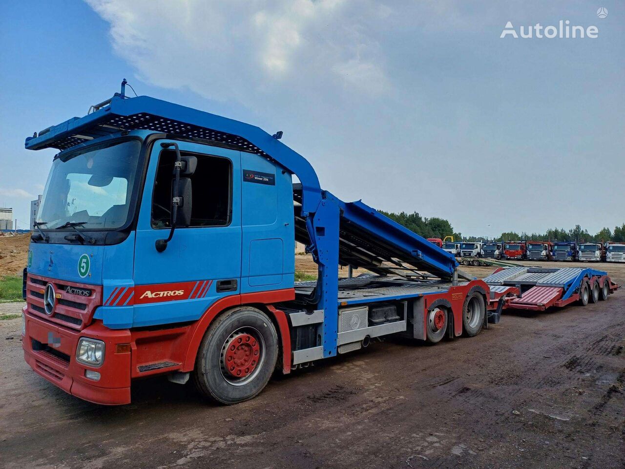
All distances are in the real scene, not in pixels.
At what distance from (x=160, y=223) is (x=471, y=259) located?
34338 mm

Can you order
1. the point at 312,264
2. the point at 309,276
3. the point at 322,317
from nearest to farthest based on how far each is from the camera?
the point at 322,317 < the point at 309,276 < the point at 312,264

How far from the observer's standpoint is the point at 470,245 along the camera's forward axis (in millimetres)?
48688

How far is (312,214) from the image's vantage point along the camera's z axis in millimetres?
5707

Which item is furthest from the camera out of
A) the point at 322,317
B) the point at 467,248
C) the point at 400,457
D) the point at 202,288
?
the point at 467,248

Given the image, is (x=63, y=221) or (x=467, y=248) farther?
(x=467, y=248)

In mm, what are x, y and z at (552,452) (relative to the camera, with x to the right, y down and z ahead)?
(2018, 1829, 3676)

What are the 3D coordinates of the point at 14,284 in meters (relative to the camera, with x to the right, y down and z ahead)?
(-10.49, 1.76, 15.38)

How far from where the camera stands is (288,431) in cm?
401

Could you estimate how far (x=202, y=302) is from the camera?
436 cm

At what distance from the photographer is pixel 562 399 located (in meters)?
4.96

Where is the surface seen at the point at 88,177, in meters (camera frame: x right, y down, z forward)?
(-2.29, -0.58, 4.45)

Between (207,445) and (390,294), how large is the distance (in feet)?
12.6

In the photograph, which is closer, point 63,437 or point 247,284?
point 63,437

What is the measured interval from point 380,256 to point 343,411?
441cm

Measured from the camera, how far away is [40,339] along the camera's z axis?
174 inches

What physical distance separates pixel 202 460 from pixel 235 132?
321 centimetres

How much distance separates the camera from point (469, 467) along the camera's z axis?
11.2 ft

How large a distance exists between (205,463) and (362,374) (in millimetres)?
2897

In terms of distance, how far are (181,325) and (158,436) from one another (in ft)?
3.27

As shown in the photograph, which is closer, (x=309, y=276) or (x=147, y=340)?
(x=147, y=340)

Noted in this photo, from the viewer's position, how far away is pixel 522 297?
1133 cm

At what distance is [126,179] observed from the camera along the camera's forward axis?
13.5ft
